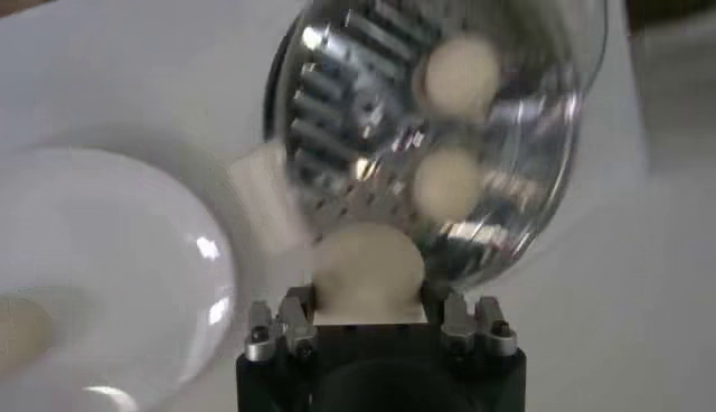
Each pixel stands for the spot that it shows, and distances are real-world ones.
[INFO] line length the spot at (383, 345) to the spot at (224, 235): 357 mm
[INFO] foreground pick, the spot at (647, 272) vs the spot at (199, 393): The spot at (199, 393)
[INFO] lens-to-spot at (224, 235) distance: 464 mm
